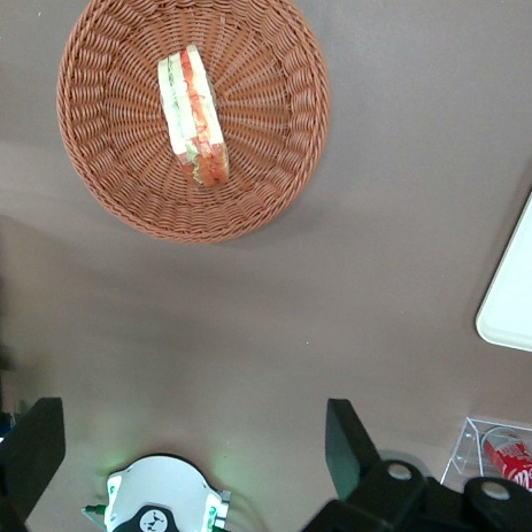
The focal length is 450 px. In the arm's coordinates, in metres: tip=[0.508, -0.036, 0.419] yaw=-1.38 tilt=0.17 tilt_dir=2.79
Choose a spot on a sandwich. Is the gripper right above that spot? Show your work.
Sandwich: pixel (193, 117)
Where the gripper would land: (248, 205)
Offset right in the image ≈ -0.048 m
Offset up in the image ≈ 0.100 m
Image right, in the arm's axes = (cos(yaw), sin(yaw)) = (cos(-1.38), sin(-1.38)) = (0.190, -0.982)
Image up, in the arm's axes = (-sin(yaw), cos(yaw)) = (0.982, 0.190)
Move = offset right × image right + offset up × image up = -0.048 × (0.190, -0.982) + 0.100 × (0.982, 0.190) = (0.089, 0.066) m
Goal = tip + move = (0.508, -0.036) + (0.089, 0.066) = (0.597, 0.030) m
Distance to move = √(0.089² + 0.066²) = 0.111 m
Lined up (within 0.02 m)? 0.111 ≥ 0.02, so no
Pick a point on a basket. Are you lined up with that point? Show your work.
Basket: pixel (115, 166)
Where the gripper would land: (248, 205)
Offset right in the image ≈ -0.161 m
Offset up in the image ≈ 0.046 m
Image right, in the arm's axes = (cos(yaw), sin(yaw)) = (cos(-1.38), sin(-1.38)) = (0.190, -0.982)
Image up, in the arm's axes = (-sin(yaw), cos(yaw)) = (0.982, 0.190)
Move = offset right × image right + offset up × image up = -0.161 × (0.190, -0.982) + 0.046 × (0.982, 0.190) = (0.015, 0.167) m
Goal = tip + move = (0.508, -0.036) + (0.015, 0.167) = (0.523, 0.131) m
Distance to move = √(0.015² + 0.167²) = 0.168 m
Lined up (within 0.02 m)? 0.168 ≥ 0.02, so no
